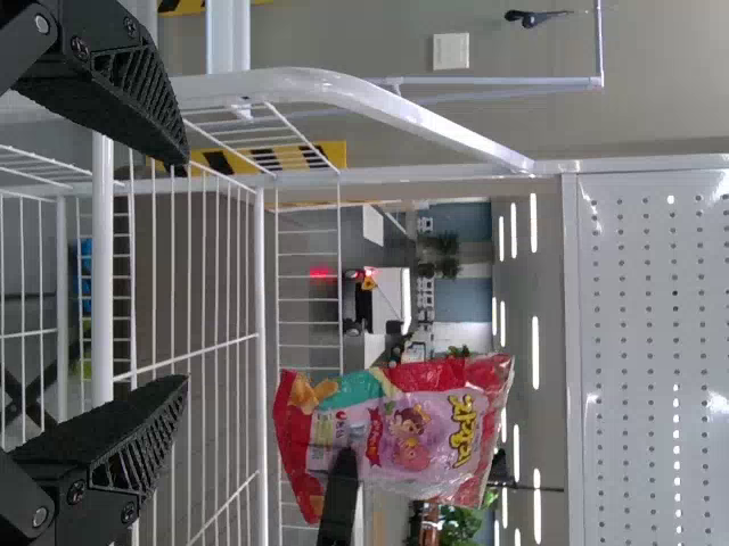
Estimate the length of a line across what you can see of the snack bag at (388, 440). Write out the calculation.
Physical size ≈ 20.9 cm
Endpoints: (279, 449), (497, 432)
Size in pixels = √((497 - 279)² + (449 - 432)²) = 219 px
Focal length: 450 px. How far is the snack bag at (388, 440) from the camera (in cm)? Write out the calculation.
Distance from the camera = focal length · physical size / size in pixels = 450 · 20.9 / 219 = 42.9 cm
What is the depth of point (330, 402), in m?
0.405
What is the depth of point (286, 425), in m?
0.415
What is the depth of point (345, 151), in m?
1.559
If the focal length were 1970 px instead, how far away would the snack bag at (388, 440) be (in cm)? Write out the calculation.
Distance from the camera = focal length · physical size / size in pixels = 1970 · 20.9 / 219 = 188.0 cm
